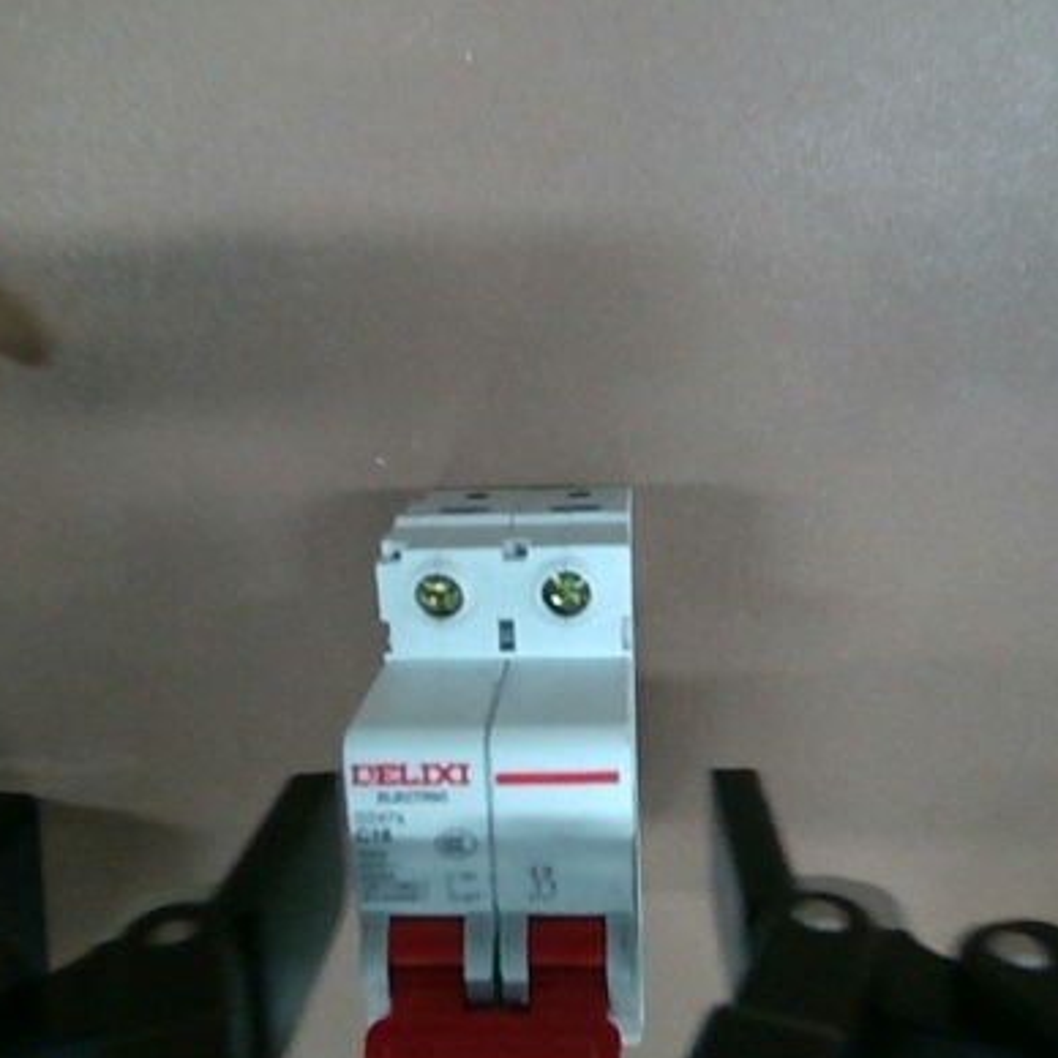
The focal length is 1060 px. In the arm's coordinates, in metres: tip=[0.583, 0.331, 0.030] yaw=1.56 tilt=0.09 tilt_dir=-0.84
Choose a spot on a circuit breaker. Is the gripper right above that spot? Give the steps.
Circuit breaker: pixel (500, 773)
Going straight down, the gripper lands at: (523, 819)
Offset right in the picture ≈ 0.002 m
Offset up in the picture ≈ 0.024 m
Picture right, in the arm's axes = (cos(yaw), sin(yaw)) = (cos(1.56), sin(1.56)) = (0.011, 1.000)
Picture up, in the arm's axes = (-sin(yaw), cos(yaw)) = (-1.000, 0.011)
Move = offset right · picture right + offset up · picture up = 0.002 · (0.011, 1.000) + 0.024 · (-1.000, 0.011) = (-0.024, 0.002) m
Target = tip + move = (0.583, 0.331) + (-0.024, 0.002) = (0.559, 0.333) m
Distance to move = √((-0.024)² + 0.002²) = 0.024 m
Lined up (within 0.02 m)? 0.024 ≥ 0.02, so no
